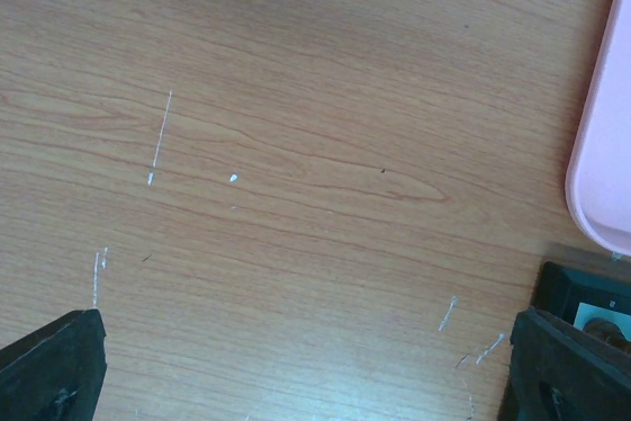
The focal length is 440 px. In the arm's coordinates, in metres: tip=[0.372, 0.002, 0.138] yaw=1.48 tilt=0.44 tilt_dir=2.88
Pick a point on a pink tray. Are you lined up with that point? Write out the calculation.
Pink tray: at (618, 177)
Going straight down, the gripper lands at: (288, 249)
Error right in the picture ≈ 0.172 m
Error up in the picture ≈ 0.035 m
Picture right, in the arm's axes = (cos(yaw), sin(yaw)) = (cos(1.48), sin(1.48)) = (0.091, 0.996)
Picture up, in the arm's axes = (-sin(yaw), cos(yaw)) = (-0.996, 0.091)
Move = error right × picture right + error up × picture up = 0.172 × (0.091, 0.996) + 0.035 × (-0.996, 0.091) = (-0.019, 0.174) m
Goal = tip + move = (0.372, 0.002) + (-0.019, 0.174) = (0.353, 0.176) m
Distance to move = √((-0.019)² + 0.174²) = 0.175 m
Lined up (within 0.02 m)? 0.175 ≥ 0.02, so no
